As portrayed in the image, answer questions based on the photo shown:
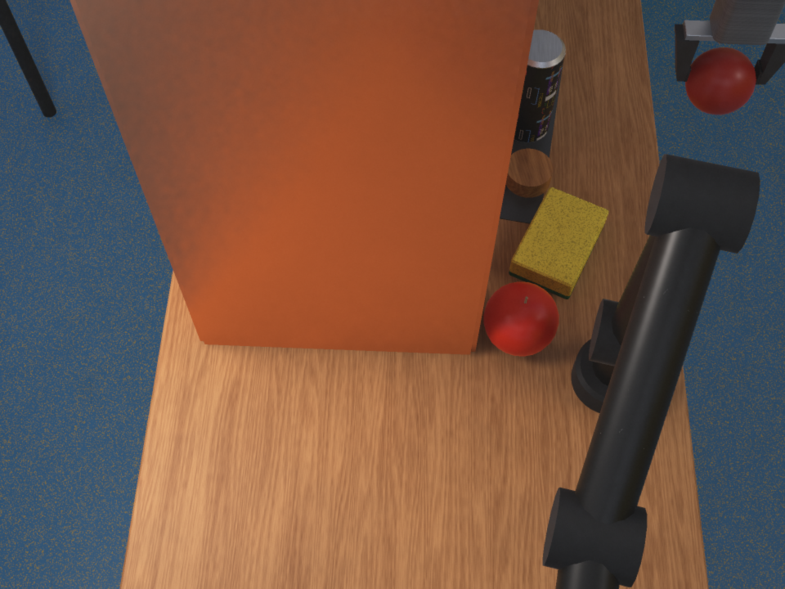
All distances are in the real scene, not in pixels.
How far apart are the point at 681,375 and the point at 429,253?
1.081 ft

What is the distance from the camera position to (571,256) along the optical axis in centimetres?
102.5

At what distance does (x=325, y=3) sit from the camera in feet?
1.916

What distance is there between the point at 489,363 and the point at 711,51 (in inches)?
14.35

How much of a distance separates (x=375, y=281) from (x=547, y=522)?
28.0 centimetres

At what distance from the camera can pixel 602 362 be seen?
899 mm

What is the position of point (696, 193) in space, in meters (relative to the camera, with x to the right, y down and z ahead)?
(0.205, -0.068, 0.661)

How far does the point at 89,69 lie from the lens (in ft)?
6.803

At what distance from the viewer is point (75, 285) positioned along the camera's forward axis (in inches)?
71.75

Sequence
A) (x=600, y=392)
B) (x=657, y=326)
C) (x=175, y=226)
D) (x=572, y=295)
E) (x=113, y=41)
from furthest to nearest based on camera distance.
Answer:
(x=572, y=295), (x=600, y=392), (x=175, y=226), (x=657, y=326), (x=113, y=41)

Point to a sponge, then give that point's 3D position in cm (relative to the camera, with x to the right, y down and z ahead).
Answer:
(558, 242), at (17.5, -5.5, 103.4)

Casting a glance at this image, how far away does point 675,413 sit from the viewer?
3.194 ft

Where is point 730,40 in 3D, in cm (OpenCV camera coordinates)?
(28.0, -21.0, 81.2)

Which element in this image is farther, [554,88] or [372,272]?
[554,88]

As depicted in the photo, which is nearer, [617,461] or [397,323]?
[617,461]

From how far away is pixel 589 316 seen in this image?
1.025 meters

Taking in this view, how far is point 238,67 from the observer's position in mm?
636

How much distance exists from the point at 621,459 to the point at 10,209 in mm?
1539
